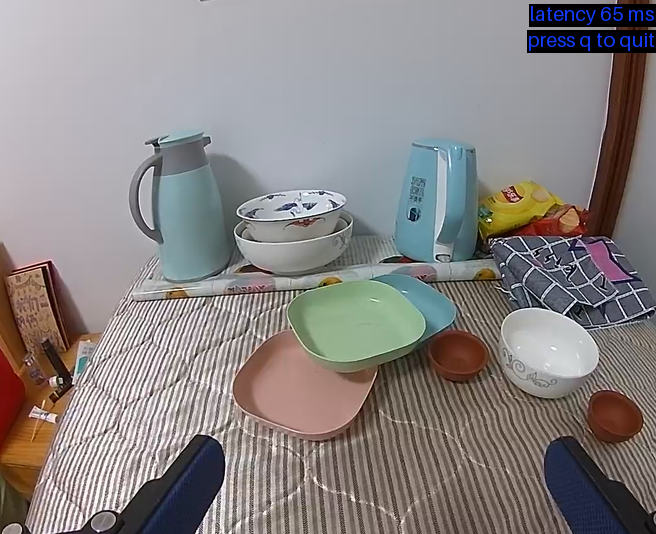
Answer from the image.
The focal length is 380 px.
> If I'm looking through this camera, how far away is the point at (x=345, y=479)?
Approx. 12.0 in.
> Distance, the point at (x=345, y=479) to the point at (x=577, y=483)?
Approx. 10.7 in.
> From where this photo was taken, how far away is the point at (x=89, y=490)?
Approx. 11.3 in.
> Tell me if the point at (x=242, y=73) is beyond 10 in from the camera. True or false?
True.
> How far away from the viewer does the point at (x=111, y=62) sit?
Approx. 22.4 in.
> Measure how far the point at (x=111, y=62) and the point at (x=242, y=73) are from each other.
Approx. 10.6 in.
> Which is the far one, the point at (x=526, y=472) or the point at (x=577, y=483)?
The point at (x=526, y=472).
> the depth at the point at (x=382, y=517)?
Approx. 10.5 in.
